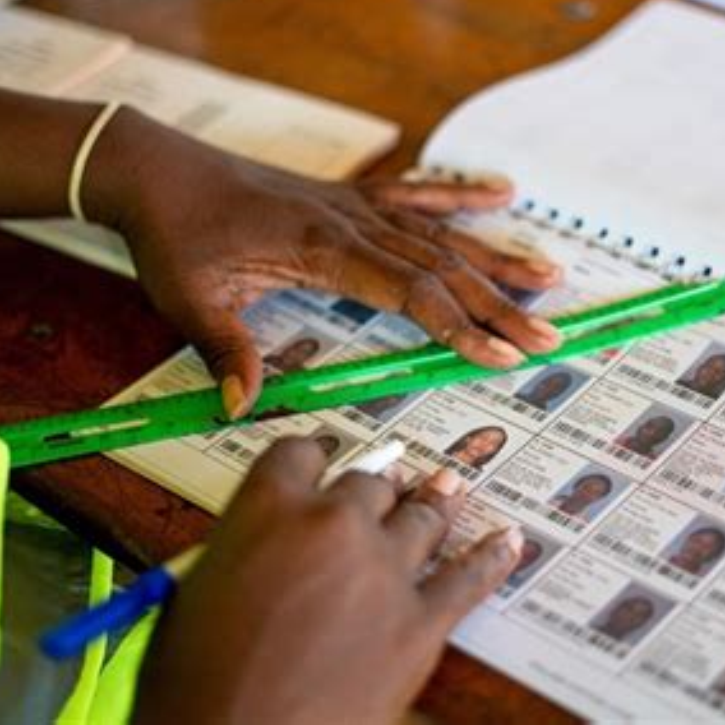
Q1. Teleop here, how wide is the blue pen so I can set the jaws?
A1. 0.3 in

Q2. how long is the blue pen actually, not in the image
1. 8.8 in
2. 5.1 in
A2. 2

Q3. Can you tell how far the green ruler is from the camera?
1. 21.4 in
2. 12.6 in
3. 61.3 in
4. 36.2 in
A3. 4

